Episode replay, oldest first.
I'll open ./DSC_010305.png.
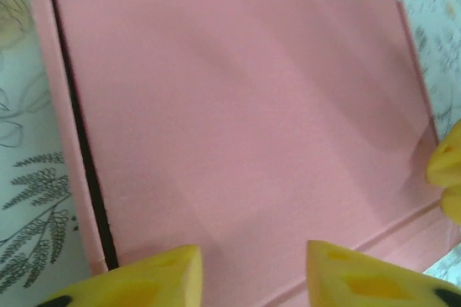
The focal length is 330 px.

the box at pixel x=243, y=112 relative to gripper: left 0.3 cm, up 2.2 cm, forward 5.7 cm
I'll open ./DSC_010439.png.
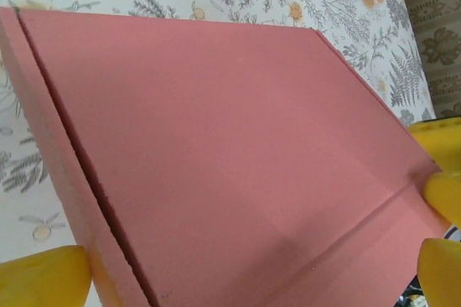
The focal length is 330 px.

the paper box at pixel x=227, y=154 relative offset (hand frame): left 0.9 cm, up 1.3 cm, forward 3.8 cm
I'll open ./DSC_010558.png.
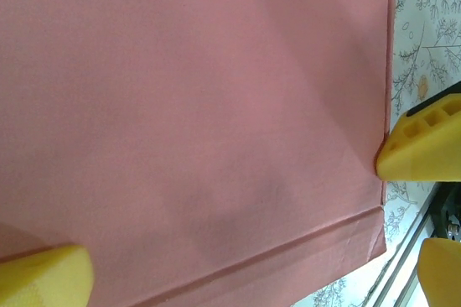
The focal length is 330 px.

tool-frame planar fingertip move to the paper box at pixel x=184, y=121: left 2.3 cm, up 2.9 cm
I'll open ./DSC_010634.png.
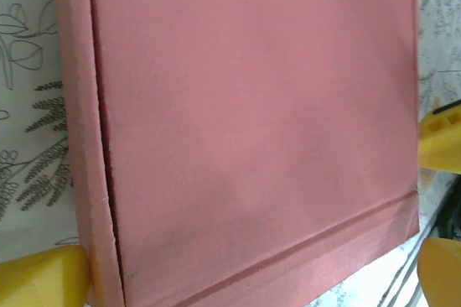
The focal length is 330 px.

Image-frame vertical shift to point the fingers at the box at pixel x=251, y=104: up
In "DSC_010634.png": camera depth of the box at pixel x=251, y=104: 13.0 cm
